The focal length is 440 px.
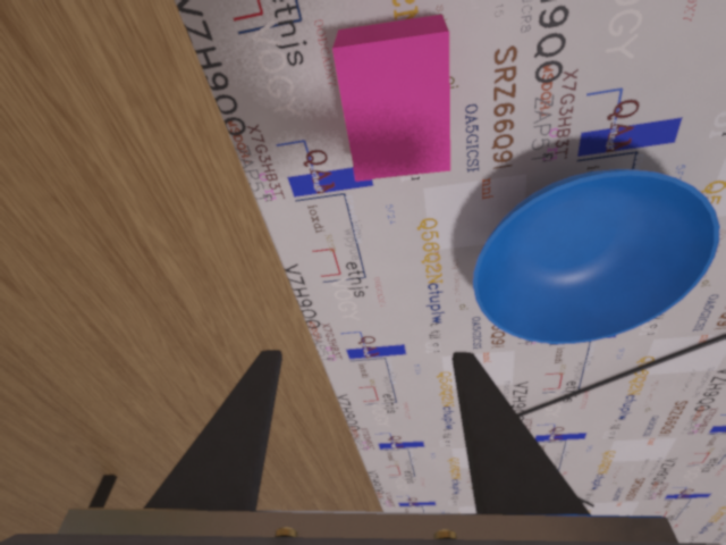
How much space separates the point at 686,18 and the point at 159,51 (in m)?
1.169

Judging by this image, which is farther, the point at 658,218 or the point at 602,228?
the point at 602,228

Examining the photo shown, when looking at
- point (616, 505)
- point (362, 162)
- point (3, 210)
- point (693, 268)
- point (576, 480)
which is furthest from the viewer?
point (3, 210)

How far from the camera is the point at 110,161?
129.9 cm

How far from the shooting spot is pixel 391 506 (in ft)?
2.252

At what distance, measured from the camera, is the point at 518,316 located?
340 mm

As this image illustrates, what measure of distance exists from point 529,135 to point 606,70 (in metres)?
0.051

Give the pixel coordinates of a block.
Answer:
(396, 97)

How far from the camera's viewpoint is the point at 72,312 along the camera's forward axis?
5.796 feet

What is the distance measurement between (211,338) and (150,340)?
27.0 cm

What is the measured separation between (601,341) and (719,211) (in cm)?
14.6

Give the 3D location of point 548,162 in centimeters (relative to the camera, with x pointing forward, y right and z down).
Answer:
(28.5, 12.1, -7.1)

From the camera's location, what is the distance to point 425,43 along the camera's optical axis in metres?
0.209

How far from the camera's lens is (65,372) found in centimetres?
206.0

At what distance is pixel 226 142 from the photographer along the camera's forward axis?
4.076ft

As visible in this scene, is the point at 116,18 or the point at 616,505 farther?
the point at 116,18

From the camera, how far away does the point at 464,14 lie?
0.230 meters

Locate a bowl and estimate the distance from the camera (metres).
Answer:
(596, 256), 0.330 metres

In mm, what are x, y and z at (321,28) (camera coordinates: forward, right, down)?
(238, -23, -132)
